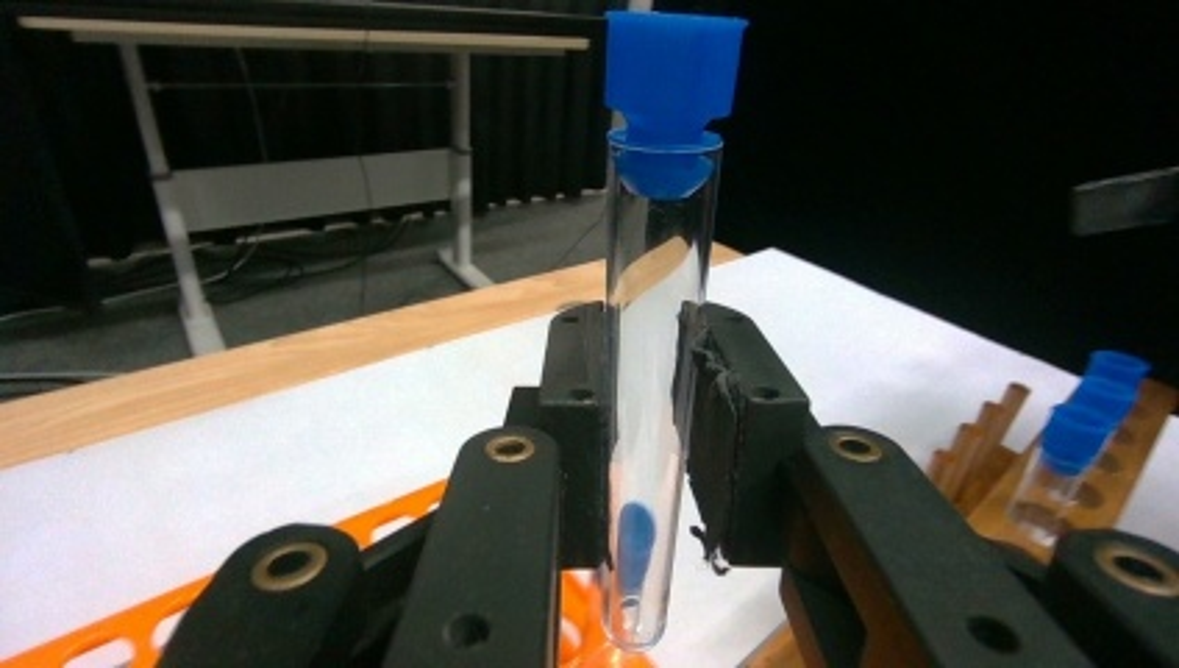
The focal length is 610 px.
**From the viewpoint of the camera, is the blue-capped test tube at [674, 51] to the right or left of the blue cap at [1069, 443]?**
left

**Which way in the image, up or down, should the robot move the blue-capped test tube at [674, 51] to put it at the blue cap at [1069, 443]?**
down

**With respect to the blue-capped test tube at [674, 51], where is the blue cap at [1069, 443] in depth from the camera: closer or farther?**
farther

